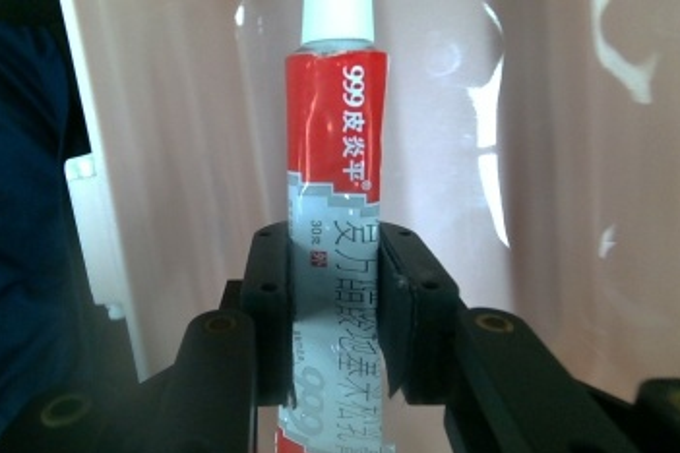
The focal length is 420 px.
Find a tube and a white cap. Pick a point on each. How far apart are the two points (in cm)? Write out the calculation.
Tube: pixel (330, 422), depth ≈ 9.9 cm
White cap: pixel (338, 26), depth ≈ 8.8 cm
Gap in the image plane ≈ 8.8 cm
Depth gap = 9.9 - 8.8 = 1.1 cm
Distance = √(gap in the image plane² + depth gap²) = √(8.8² + 1.1²) = 8.9 cm
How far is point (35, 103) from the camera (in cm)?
29.9
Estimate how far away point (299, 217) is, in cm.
9.4
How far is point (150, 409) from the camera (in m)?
0.063
